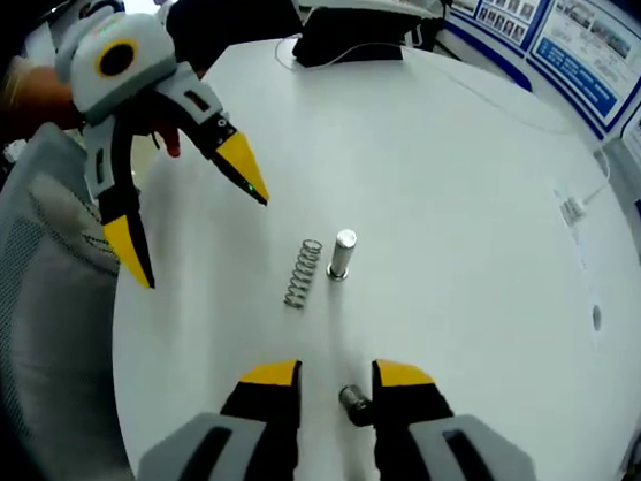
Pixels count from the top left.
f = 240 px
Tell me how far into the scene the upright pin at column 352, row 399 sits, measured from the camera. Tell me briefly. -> Around 130 mm.
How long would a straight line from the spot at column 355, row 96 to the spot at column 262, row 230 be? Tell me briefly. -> Roughly 243 mm in a straight line.
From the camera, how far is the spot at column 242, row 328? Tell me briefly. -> 165 mm.
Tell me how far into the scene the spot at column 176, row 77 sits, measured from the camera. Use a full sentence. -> The camera is 122 mm from the spot at column 176, row 77.
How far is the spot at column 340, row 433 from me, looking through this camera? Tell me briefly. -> Estimated at 132 mm.
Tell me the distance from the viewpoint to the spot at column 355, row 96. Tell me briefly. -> The spot at column 355, row 96 sits about 302 mm away.
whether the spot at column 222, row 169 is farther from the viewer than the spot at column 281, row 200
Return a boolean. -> False
